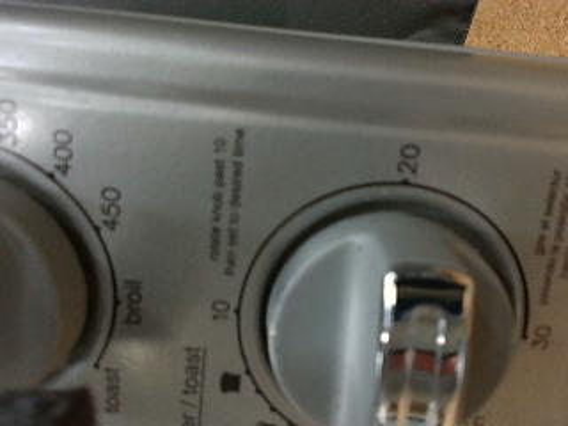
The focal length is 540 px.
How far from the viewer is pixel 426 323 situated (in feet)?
0.200

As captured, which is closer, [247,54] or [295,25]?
[247,54]

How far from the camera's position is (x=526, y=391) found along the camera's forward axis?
0.086 meters

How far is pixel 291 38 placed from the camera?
74 mm

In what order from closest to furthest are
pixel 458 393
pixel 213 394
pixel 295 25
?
pixel 458 393 → pixel 213 394 → pixel 295 25

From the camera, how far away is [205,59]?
0.072 meters

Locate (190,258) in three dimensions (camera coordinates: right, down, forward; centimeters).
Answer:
(-1.5, 0.7, 7.8)

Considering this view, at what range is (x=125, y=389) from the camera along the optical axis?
85 millimetres

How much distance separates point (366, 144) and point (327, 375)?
3.2cm

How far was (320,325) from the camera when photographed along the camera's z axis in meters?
0.075

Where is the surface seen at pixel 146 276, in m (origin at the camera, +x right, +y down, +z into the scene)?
(-0.021, 0.009, 0.079)

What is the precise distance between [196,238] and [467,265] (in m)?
0.037

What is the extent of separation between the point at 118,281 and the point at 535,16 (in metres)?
0.237

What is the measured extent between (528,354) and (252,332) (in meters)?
0.042

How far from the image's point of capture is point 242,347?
82 millimetres

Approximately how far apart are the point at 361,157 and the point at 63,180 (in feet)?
0.135

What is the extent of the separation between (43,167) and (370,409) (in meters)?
0.054

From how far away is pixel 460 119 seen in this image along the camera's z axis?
73 millimetres

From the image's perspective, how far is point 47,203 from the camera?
7.6 cm

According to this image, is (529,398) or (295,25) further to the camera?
(295,25)

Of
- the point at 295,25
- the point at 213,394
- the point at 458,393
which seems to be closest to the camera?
the point at 458,393

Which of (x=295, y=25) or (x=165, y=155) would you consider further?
(x=295, y=25)

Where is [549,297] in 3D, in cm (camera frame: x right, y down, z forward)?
(3.8, 1.3, 8.1)
